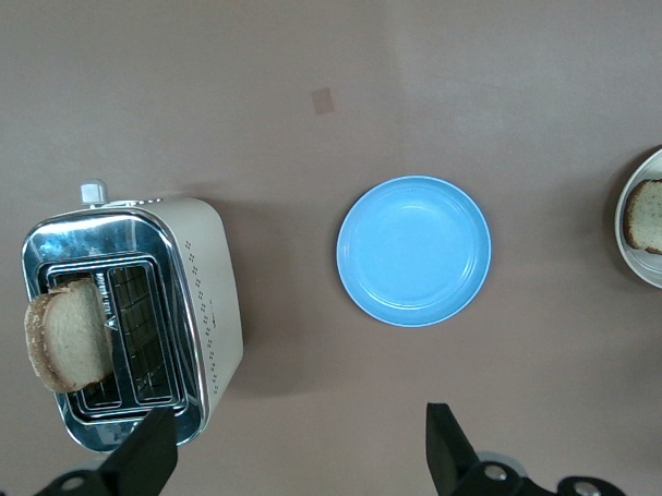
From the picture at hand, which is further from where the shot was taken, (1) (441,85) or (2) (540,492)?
(1) (441,85)

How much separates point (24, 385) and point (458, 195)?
67.1cm

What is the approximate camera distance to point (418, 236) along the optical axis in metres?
0.556

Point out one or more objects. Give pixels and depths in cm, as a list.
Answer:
- bread slice (652, 215): 53.8 cm

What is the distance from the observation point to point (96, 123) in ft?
1.786

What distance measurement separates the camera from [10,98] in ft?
1.773

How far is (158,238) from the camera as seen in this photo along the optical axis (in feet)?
1.259

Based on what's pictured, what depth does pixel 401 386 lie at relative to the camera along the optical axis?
602 millimetres

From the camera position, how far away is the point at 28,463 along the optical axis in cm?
63.4

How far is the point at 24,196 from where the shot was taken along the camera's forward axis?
562 millimetres

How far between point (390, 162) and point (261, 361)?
1.075ft

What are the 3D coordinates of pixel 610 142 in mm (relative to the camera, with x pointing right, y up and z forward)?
(358, 136, 540)

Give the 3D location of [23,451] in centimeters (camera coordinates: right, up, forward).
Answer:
(-46.5, -30.9, 63.0)

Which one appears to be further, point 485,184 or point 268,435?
point 268,435

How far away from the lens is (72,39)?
52.7cm

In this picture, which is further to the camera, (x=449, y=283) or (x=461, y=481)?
(x=449, y=283)

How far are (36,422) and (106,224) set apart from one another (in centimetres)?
43.9

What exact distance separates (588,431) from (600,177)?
0.367m
